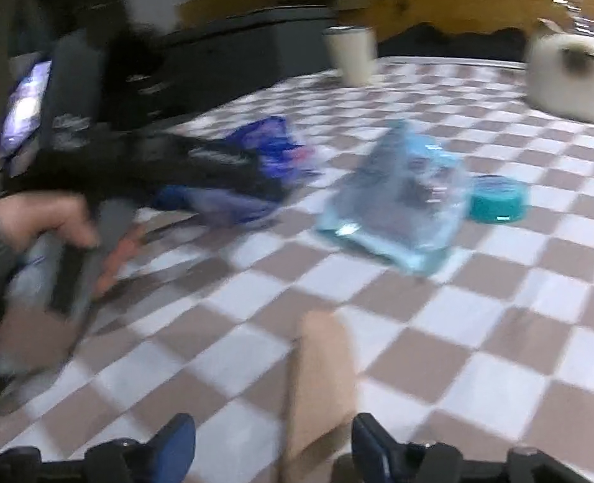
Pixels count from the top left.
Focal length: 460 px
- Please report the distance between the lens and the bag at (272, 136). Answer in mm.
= 378
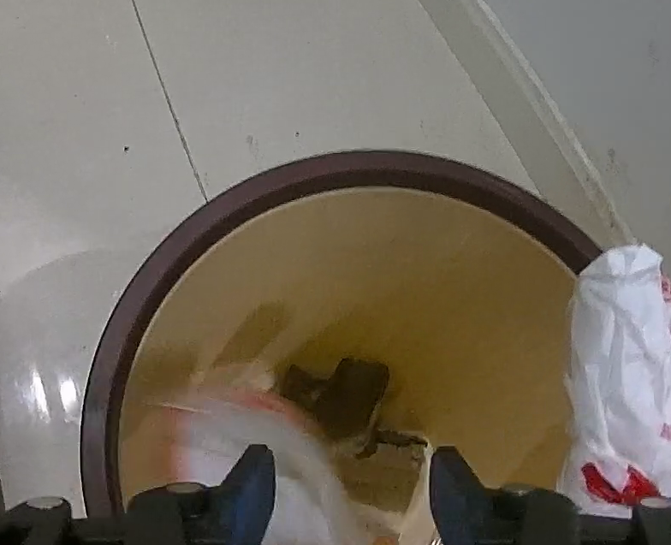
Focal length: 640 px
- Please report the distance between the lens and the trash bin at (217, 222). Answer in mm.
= 237
